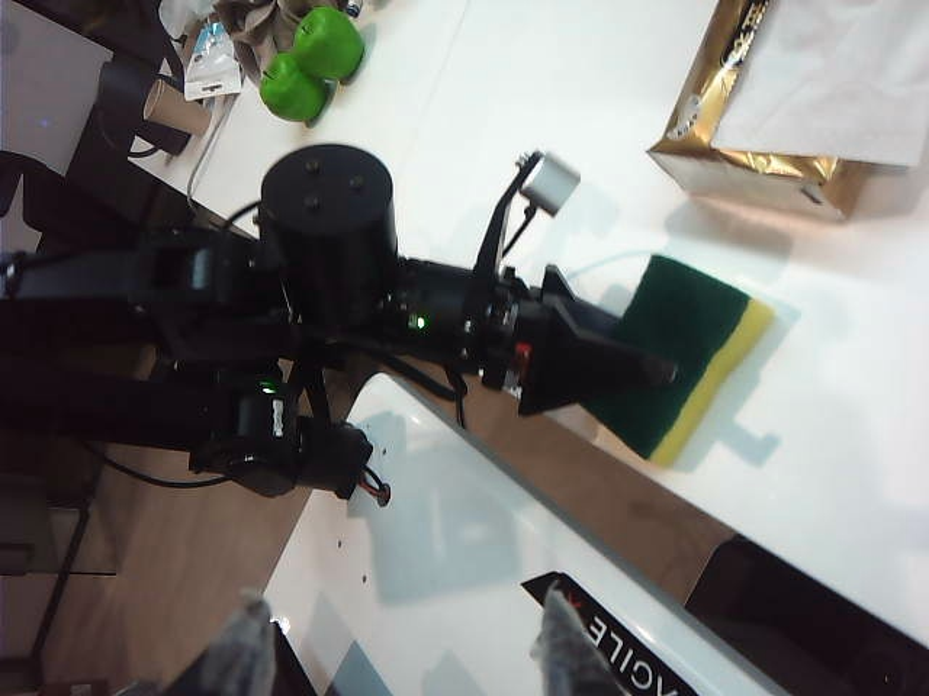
How far and in which direction is the sponge from the gripper's fingertips? Give it as x, y, z in metres using camera axes x right, y down, z forward.
=> [0.124, -0.052, 0.262]
Please determine the vector pointing from the gripper's fingertips to the tissue pack, with components in metres along the camera axes (x right, y down, z forward).
=> [0.169, -0.110, 0.210]
